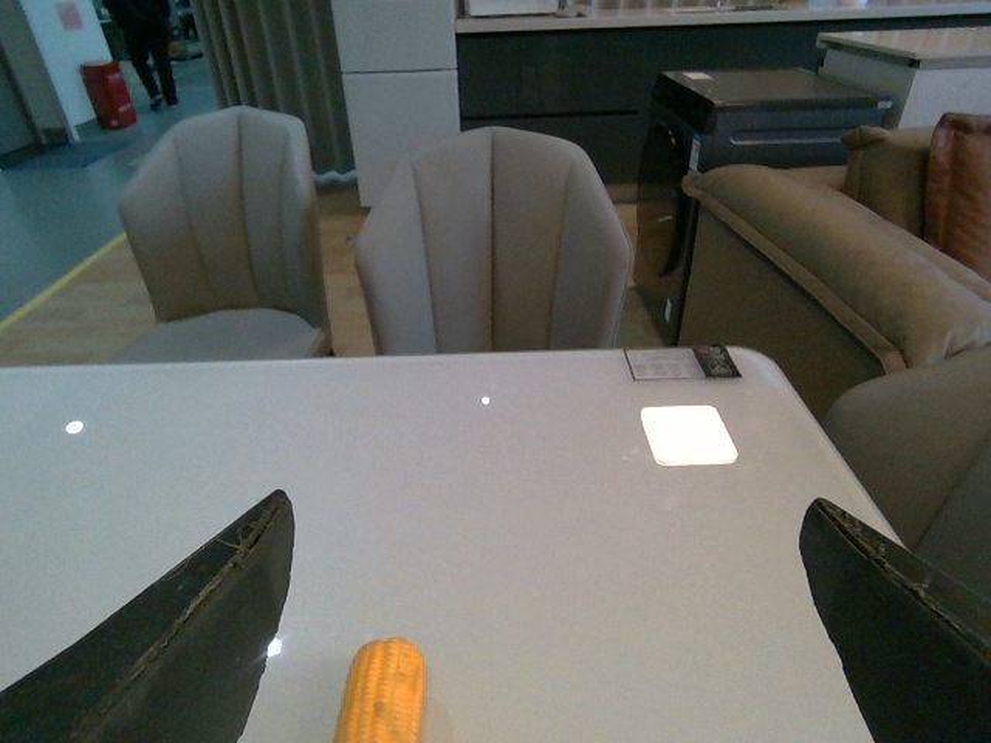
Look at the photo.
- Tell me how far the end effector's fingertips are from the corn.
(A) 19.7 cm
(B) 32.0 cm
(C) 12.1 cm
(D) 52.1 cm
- B
